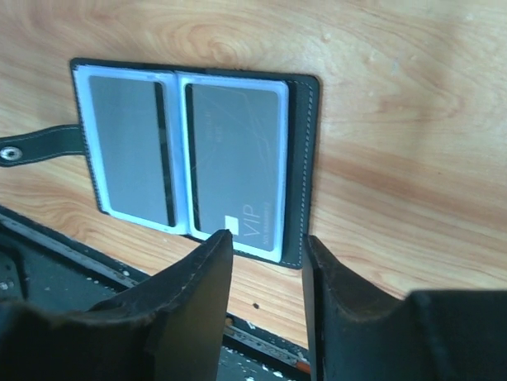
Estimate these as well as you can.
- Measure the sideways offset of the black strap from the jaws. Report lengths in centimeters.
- left: 14.8 cm
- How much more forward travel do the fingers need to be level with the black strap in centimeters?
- 8.4 cm
